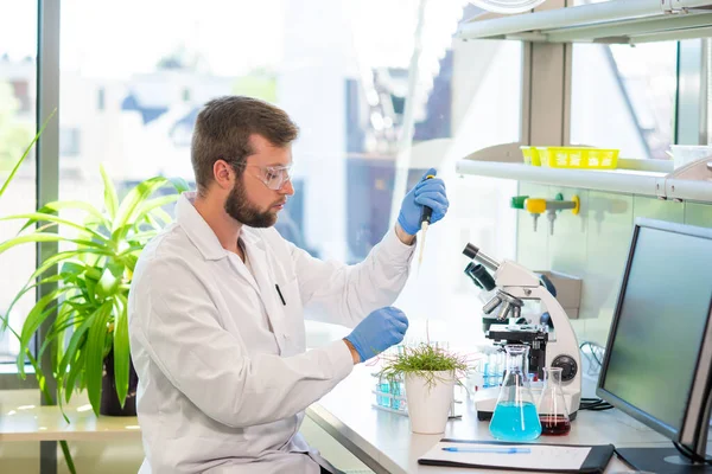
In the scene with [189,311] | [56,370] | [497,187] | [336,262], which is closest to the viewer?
[189,311]

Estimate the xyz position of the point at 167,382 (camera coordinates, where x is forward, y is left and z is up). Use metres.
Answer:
(2.12, 0.40, -0.31)

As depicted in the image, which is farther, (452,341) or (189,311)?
(452,341)

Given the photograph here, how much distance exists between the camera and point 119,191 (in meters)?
3.31

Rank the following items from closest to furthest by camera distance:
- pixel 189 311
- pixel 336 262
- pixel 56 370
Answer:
pixel 189 311
pixel 336 262
pixel 56 370

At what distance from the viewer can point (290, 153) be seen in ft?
7.34

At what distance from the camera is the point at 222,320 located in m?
2.12

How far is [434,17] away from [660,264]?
5.95ft

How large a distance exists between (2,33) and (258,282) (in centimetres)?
153

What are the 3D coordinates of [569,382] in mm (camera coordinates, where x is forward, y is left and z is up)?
(2227, -482, -329)

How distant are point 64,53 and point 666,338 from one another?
222 centimetres

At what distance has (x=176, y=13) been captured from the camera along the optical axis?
10.9 feet

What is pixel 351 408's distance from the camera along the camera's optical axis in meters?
2.31

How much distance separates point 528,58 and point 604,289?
2.81 feet

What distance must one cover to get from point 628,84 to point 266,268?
169 cm

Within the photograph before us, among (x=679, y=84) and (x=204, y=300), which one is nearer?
(x=204, y=300)

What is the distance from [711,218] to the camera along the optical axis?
2.30 m

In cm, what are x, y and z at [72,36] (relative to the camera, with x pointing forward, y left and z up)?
(324, 93, 66)

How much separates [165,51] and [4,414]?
1.29 metres

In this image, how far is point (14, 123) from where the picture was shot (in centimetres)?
324

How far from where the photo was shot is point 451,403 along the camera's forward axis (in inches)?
84.4

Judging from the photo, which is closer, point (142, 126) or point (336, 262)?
point (336, 262)

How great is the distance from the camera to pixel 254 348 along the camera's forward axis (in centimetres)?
221
